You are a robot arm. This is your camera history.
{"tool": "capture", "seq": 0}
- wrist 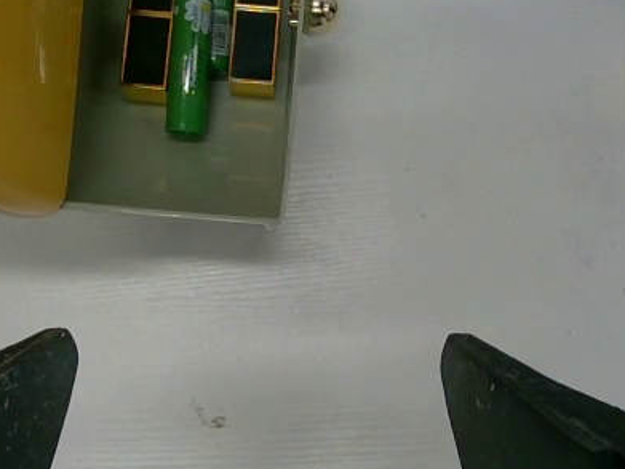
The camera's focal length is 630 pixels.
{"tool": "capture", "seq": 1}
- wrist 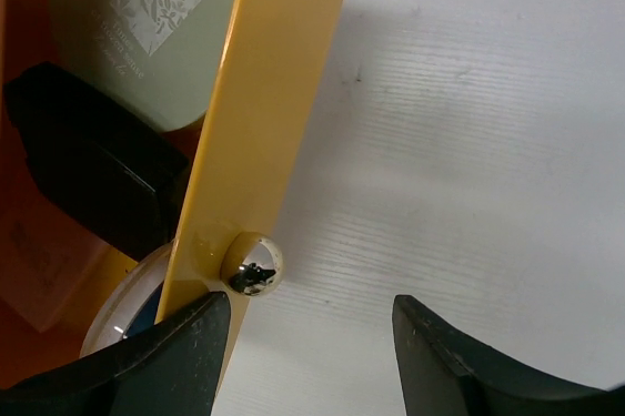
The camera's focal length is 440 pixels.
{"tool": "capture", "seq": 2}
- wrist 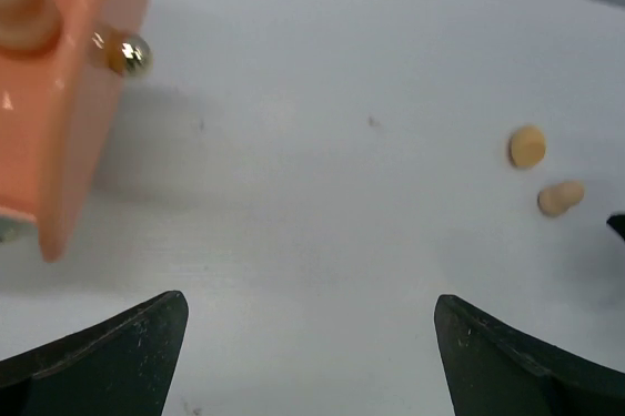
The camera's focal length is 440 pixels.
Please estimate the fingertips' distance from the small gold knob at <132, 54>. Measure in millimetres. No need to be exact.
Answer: 155 millimeters
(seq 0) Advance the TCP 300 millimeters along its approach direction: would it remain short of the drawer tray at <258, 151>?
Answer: No
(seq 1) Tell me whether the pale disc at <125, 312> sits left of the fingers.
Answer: Yes
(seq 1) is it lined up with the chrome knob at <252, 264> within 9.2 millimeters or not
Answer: No
